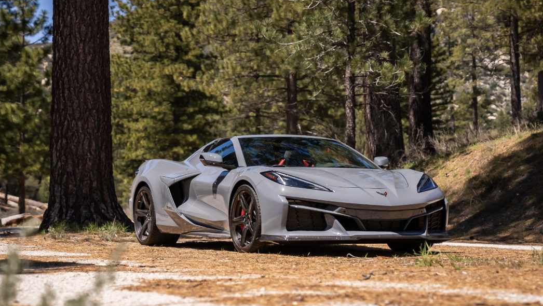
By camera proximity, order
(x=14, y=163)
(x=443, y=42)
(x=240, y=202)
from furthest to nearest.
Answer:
(x=443, y=42), (x=14, y=163), (x=240, y=202)

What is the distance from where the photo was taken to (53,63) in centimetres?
1002

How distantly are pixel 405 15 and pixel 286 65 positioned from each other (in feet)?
9.34

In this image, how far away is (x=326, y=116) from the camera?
29.6 metres

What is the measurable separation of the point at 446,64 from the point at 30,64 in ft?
101

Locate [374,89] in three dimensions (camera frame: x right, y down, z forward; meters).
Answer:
(2.63, -1.63, 16.29)

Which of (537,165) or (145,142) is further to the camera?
(145,142)

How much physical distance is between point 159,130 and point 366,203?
29166 millimetres

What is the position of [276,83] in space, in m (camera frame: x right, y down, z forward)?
(0.21, -2.88, 26.45)

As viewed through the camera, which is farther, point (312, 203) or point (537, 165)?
point (537, 165)

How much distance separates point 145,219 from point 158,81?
24.3m

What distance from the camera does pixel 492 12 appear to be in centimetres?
2165

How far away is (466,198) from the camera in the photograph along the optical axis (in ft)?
41.5

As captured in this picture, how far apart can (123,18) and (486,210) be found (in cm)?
2608

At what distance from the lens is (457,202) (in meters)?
12.8

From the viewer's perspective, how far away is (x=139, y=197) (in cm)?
848

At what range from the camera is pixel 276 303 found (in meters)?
3.15

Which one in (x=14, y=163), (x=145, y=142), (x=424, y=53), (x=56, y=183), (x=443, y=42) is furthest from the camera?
(x=443, y=42)

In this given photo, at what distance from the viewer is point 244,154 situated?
708cm

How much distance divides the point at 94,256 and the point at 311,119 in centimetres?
2302

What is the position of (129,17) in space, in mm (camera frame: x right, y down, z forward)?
(-7353, -6978, 32838)

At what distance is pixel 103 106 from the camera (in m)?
10.1

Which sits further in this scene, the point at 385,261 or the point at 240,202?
the point at 240,202
